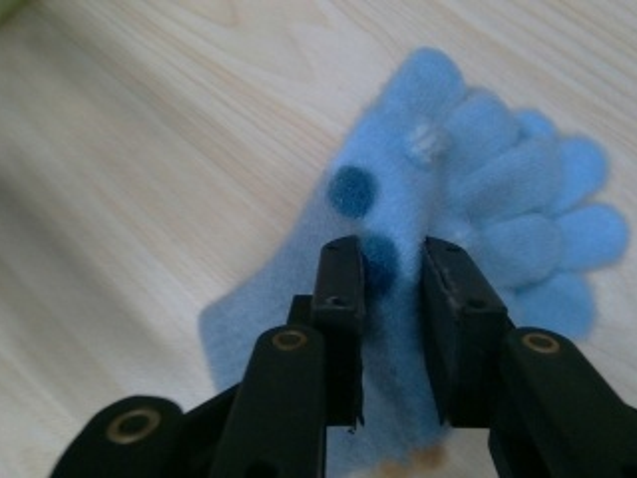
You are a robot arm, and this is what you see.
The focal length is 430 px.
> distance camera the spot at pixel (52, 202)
0.175m
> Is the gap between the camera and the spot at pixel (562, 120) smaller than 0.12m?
No
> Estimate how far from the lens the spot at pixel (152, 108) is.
0.175m
